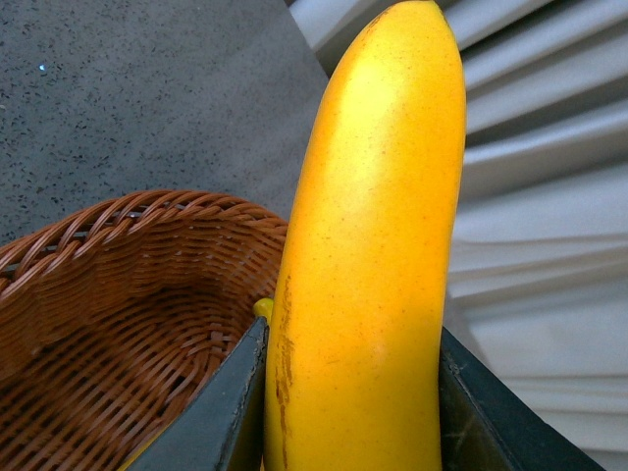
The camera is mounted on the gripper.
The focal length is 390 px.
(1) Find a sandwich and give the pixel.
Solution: no sandwich in this image
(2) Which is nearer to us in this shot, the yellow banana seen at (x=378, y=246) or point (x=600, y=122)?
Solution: the yellow banana seen at (x=378, y=246)
